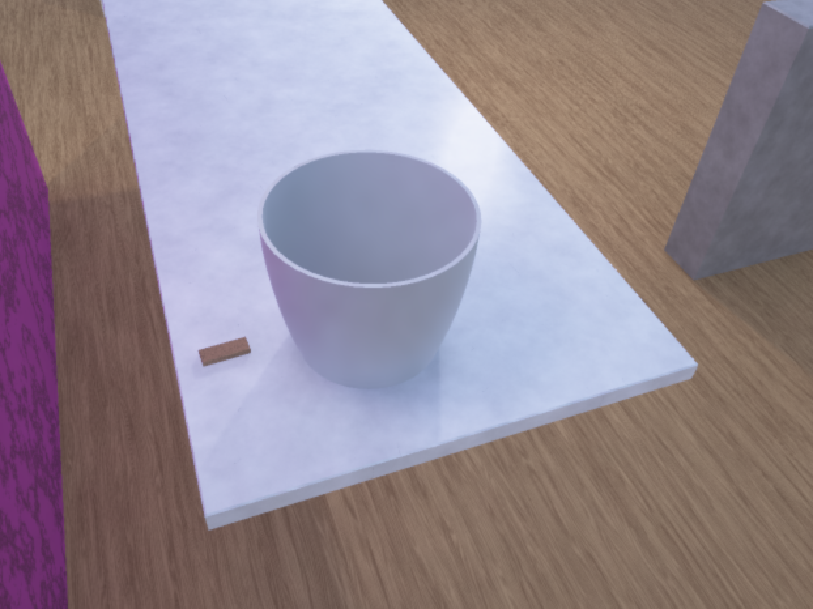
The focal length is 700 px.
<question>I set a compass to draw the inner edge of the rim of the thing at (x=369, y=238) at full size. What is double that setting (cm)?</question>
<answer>22.5</answer>
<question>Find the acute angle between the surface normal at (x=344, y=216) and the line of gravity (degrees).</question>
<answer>82</answer>
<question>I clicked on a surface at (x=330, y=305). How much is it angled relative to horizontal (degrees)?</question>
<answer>86</answer>
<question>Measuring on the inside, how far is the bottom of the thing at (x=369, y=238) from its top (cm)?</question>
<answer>18.4</answer>
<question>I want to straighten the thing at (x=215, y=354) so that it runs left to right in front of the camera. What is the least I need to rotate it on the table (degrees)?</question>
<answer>25</answer>
